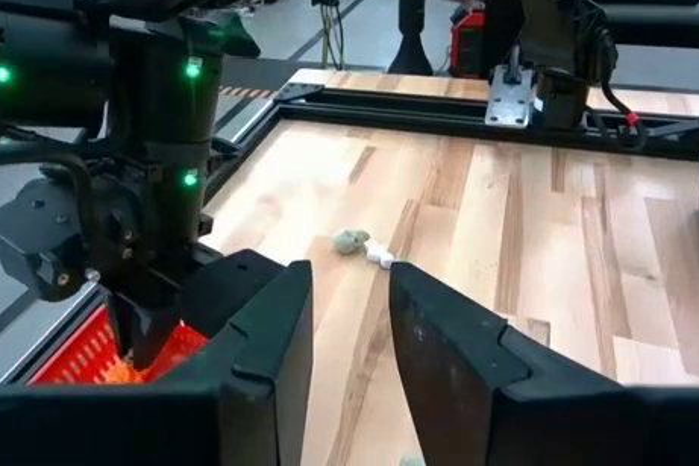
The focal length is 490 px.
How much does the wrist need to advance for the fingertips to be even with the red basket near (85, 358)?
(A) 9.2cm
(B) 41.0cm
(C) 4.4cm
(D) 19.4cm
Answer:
D
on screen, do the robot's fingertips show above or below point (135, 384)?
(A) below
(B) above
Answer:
B
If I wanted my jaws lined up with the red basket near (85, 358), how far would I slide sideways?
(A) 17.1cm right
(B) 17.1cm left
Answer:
B
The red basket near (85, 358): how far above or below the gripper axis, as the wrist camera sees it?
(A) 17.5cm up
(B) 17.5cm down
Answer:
B
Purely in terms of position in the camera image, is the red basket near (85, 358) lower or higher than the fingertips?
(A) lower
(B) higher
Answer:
A
